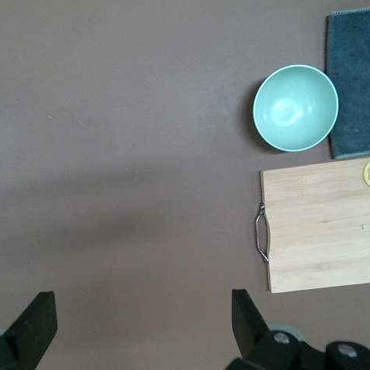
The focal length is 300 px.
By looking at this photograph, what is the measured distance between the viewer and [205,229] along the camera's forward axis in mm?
561

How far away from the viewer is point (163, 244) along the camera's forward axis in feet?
1.85

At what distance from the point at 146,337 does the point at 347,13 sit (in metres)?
0.69

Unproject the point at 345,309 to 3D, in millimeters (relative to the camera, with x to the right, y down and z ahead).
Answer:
(312, 243, 597)

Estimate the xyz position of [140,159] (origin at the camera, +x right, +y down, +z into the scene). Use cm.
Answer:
(-8.0, -4.6, 53.5)

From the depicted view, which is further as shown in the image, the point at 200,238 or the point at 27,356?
the point at 200,238

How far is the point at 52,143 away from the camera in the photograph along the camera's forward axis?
1.716 ft

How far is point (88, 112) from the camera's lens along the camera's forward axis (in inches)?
20.37

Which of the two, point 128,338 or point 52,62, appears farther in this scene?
point 128,338

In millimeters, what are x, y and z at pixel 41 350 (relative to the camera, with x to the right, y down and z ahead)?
(-64, 73, 127)

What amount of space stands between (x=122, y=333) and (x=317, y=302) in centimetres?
38.9

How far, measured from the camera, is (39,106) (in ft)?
1.68

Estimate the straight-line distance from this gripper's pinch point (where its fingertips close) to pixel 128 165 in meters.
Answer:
0.39

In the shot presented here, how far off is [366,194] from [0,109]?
67.2 cm

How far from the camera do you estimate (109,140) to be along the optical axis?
52.7 centimetres

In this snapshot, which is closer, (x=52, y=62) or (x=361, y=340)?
(x=52, y=62)

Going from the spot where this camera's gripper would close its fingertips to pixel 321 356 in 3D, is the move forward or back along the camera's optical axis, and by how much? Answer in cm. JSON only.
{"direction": "back", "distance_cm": 5.9}

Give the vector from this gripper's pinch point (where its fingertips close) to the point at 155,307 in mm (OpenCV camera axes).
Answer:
(-37, 181, 421)

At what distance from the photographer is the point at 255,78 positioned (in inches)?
20.51

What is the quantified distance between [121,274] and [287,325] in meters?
0.34

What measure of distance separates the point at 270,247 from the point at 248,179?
0.13 meters

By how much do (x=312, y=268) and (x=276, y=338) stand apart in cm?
52.0

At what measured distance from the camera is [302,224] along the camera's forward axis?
55.7 centimetres

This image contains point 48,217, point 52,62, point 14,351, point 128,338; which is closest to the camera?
point 14,351

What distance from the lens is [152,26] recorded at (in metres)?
0.50

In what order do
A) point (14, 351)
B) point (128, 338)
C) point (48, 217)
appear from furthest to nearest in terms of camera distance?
point (128, 338) → point (48, 217) → point (14, 351)

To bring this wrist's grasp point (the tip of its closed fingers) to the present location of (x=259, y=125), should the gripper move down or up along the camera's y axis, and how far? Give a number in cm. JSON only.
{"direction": "up", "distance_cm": 15.9}
